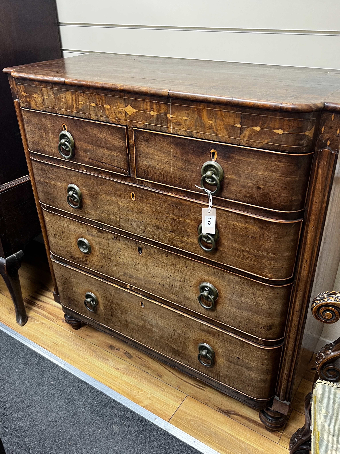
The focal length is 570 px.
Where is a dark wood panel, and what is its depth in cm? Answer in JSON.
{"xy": [177, 115], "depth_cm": 174.1}
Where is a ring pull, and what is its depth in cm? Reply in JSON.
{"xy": [212, 175], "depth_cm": 174.4}
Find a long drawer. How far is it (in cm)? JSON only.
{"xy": [175, 221], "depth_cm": 191.2}
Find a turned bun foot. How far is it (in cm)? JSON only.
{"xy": [272, 419], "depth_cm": 211.8}
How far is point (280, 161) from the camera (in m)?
1.639
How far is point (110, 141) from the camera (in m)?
1.922
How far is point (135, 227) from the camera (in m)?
2.032
